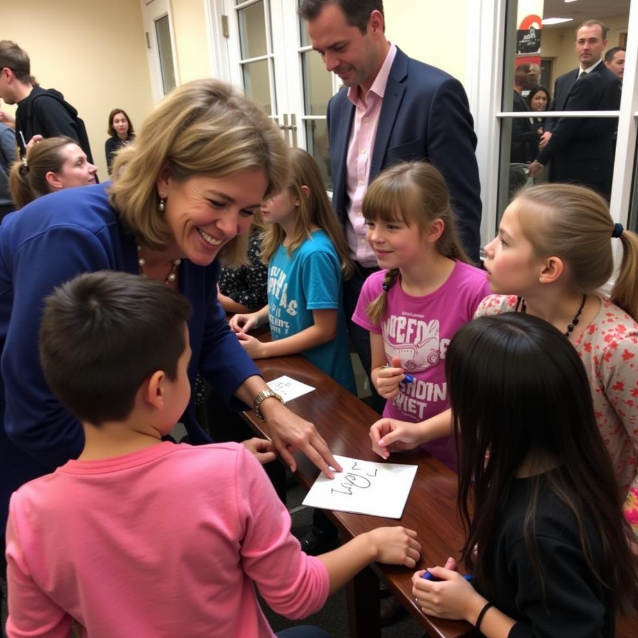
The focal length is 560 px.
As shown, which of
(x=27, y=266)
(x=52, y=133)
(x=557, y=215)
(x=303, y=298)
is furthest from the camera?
(x=52, y=133)

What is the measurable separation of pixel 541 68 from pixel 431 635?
1901 millimetres

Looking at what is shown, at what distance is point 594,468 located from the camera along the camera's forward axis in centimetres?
80

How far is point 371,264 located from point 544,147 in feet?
2.48

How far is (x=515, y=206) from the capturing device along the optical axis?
3.90 ft

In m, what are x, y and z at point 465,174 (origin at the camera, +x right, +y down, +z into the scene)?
(0.48, -0.47, 1.84)

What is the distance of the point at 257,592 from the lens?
1887 millimetres

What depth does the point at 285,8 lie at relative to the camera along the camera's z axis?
3.47 m

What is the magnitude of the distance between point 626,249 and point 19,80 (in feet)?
12.2

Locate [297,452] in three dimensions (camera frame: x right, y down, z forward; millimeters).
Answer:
(-51, 315, 1322)

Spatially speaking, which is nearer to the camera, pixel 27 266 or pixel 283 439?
pixel 27 266

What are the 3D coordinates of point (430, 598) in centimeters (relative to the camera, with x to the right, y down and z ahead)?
(17, 44, 87)

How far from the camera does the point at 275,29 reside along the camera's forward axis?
3653 millimetres

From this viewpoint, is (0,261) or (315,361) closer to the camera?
(0,261)

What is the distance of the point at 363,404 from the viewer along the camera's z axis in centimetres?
158

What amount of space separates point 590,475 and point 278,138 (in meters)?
0.80

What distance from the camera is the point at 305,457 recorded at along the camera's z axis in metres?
1.31

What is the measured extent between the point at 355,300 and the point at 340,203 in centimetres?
39

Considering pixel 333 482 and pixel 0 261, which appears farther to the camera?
pixel 333 482

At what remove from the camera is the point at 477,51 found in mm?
2107

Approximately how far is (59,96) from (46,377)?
3.52m

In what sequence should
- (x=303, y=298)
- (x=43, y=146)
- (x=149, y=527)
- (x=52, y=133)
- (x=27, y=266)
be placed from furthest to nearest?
(x=52, y=133), (x=43, y=146), (x=303, y=298), (x=27, y=266), (x=149, y=527)

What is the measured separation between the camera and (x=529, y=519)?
76 cm
